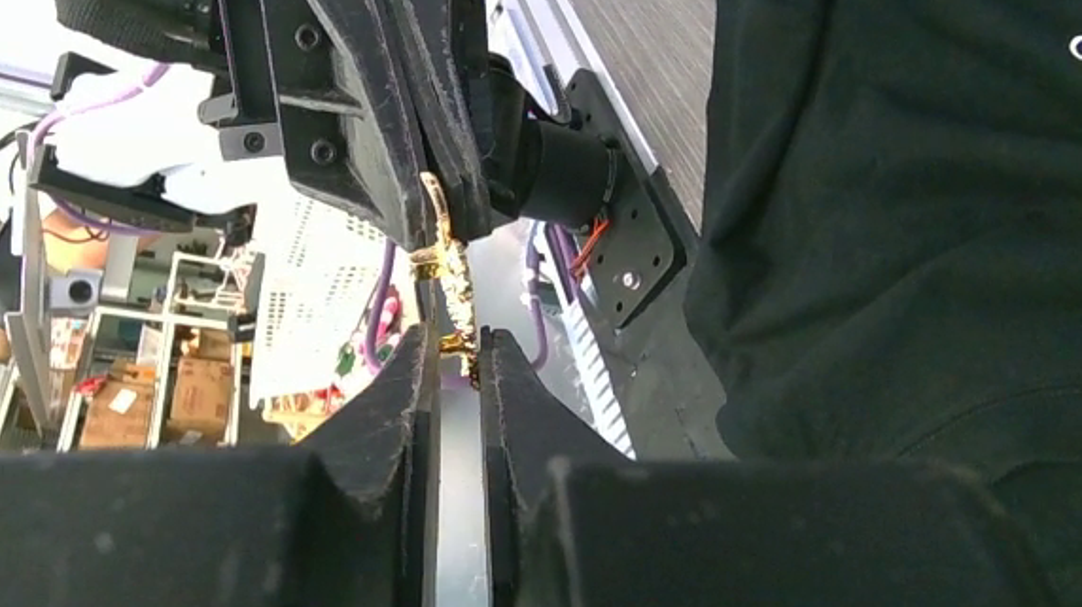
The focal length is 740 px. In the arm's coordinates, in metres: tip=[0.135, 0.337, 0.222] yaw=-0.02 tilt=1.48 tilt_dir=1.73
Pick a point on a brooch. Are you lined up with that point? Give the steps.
Brooch: at (449, 275)
Going straight down, the gripper lands at: (1047, 453)
Gap right in the image ~ 0.013 m (measured parallel to the ground, though from here the point appears left of the landing spot)
Gap up in the image ~ 0.007 m
Image right, in the arm's axes = (cos(yaw), sin(yaw)) = (cos(-0.02), sin(-0.02)) = (1.000, -0.020)
Image up, in the arm's axes = (-sin(yaw), cos(yaw)) = (0.020, 1.000)
Move = gap right * image right + gap up * image up = 0.013 * (1.000, -0.020) + 0.007 * (0.020, 1.000) = (0.013, 0.007) m
New position = tip + move = (0.135, 0.337) + (0.013, 0.007) = (0.148, 0.344) m
Distance to move = sqrt(0.013**2 + 0.007**2) = 0.015 m
Lined up (within 0.02 m)? 0.015 < 0.02, so yes
